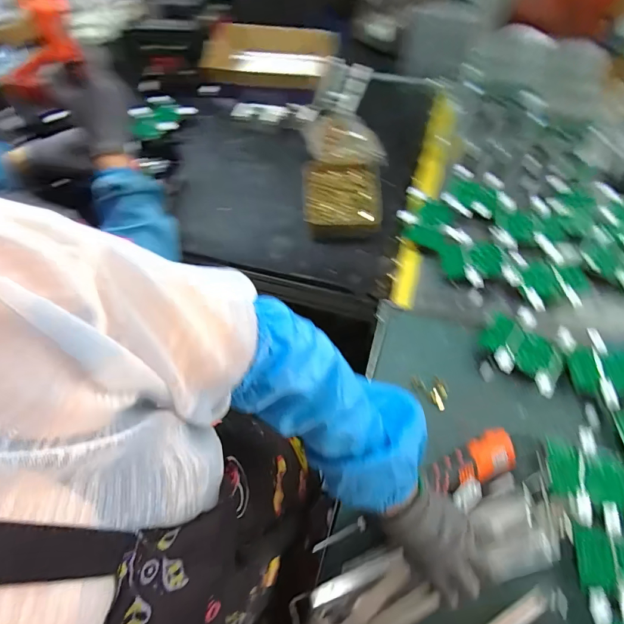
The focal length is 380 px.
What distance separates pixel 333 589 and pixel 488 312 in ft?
1.560

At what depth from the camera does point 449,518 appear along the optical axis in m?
0.387

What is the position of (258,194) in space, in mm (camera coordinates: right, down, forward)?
(-112, -252, 830)

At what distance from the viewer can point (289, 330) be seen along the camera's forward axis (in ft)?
0.992

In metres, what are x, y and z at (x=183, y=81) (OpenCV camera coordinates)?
(-0.310, -0.561, 0.957)

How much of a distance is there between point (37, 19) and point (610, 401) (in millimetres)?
1524

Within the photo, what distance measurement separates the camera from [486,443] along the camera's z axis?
49.9 centimetres

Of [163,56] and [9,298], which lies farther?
[163,56]

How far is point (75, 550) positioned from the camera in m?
0.165

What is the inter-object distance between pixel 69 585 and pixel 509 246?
73.0cm

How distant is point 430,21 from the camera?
100.1cm

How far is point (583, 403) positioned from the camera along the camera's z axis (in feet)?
1.743

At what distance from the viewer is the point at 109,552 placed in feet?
0.585

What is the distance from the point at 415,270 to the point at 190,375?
0.545 metres

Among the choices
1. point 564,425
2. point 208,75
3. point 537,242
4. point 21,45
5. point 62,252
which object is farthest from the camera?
point 21,45

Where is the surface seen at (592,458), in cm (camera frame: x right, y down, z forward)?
(38.5, 20.1, 49.2)

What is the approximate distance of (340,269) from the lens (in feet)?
2.349

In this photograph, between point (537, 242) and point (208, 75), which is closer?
point (537, 242)

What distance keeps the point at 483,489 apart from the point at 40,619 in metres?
0.499

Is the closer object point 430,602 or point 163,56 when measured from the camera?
point 430,602

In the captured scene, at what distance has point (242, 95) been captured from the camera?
0.888m

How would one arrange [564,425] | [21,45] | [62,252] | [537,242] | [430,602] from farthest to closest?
[21,45] → [537,242] → [564,425] → [430,602] → [62,252]

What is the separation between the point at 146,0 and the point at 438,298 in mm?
1017
